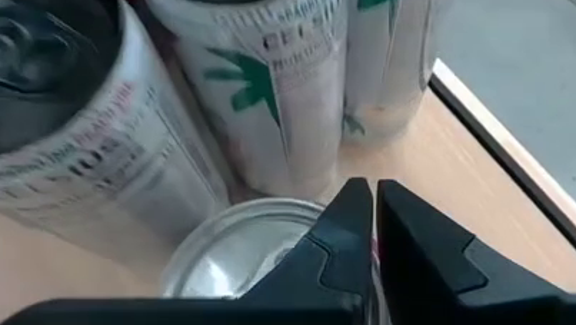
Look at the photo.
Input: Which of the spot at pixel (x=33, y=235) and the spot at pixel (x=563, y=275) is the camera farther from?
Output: Comparing the spot at pixel (x=563, y=275) and the spot at pixel (x=33, y=235), the more distant object is the spot at pixel (x=33, y=235).
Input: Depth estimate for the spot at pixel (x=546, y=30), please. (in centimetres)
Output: The spot at pixel (x=546, y=30) has a depth from the camera of 130.0 centimetres.
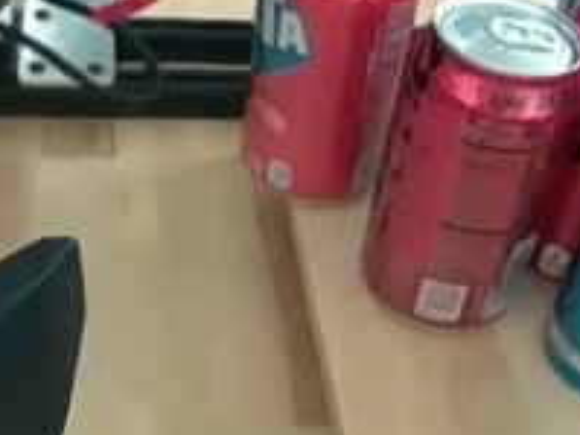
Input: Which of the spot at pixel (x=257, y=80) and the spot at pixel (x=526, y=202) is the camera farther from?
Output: Comparing the spot at pixel (x=526, y=202) and the spot at pixel (x=257, y=80), the more distant object is the spot at pixel (x=257, y=80).
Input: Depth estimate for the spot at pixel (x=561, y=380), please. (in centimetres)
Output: The spot at pixel (x=561, y=380) has a depth from the camera of 36.3 centimetres.
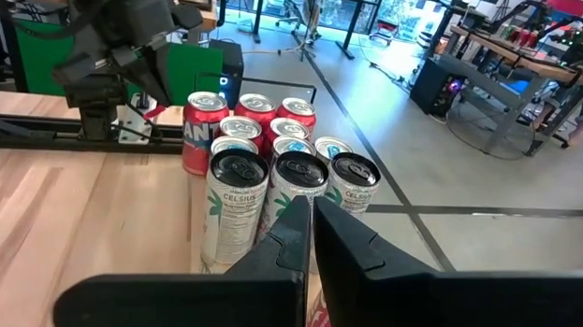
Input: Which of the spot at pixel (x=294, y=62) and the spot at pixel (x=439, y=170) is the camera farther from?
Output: Comparing the spot at pixel (x=439, y=170) and the spot at pixel (x=294, y=62), the more distant object is the spot at pixel (x=294, y=62).
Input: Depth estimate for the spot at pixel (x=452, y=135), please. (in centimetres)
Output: The spot at pixel (x=452, y=135) has a depth from the camera of 301.3 centimetres.
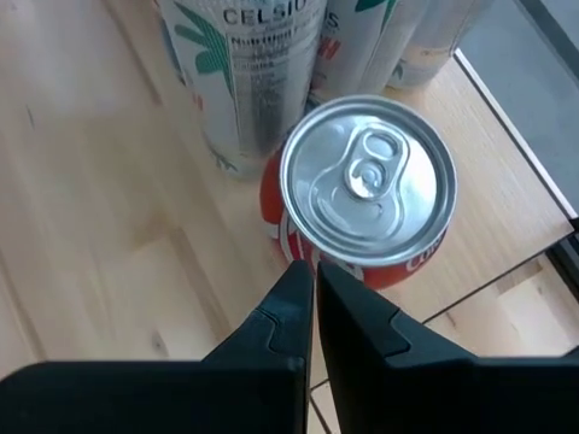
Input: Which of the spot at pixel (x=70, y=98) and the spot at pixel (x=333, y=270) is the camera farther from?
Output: Comparing the spot at pixel (x=333, y=270) and the spot at pixel (x=70, y=98), the more distant object is the spot at pixel (x=70, y=98).
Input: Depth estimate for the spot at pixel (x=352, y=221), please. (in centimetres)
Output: The spot at pixel (x=352, y=221) has a depth from the camera of 11.7 centimetres.
